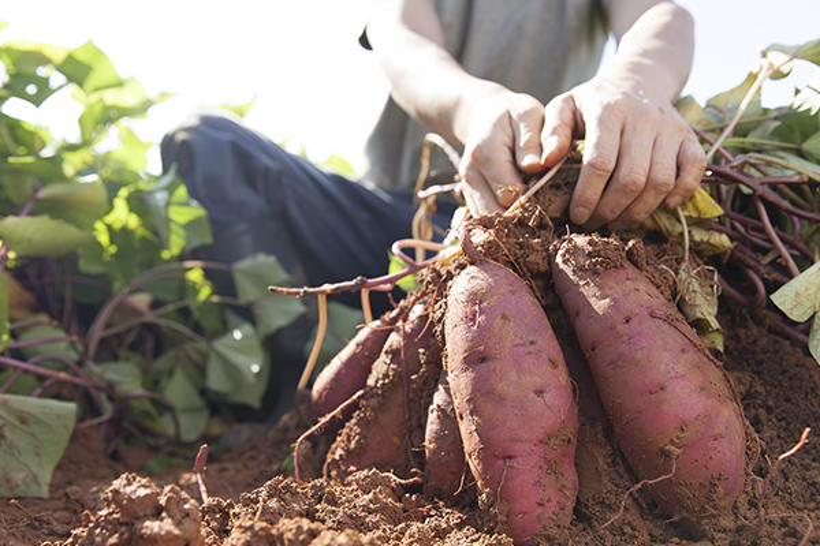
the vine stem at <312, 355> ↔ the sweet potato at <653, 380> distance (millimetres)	255
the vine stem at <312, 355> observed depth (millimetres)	552
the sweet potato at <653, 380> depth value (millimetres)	422
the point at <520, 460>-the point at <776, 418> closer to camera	point at <520, 460>
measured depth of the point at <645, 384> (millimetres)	422
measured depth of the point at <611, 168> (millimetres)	467
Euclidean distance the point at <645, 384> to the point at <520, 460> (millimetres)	88
